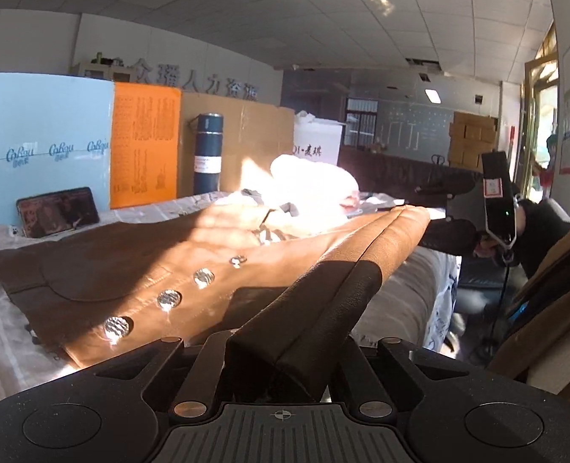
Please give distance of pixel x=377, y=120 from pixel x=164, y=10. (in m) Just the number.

3.771

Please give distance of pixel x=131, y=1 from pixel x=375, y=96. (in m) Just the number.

4.150

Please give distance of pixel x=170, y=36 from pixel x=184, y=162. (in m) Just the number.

4.266

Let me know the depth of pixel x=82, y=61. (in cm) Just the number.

289.9

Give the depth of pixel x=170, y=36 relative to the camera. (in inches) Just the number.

147.1

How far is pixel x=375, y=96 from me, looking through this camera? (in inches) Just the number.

199.9

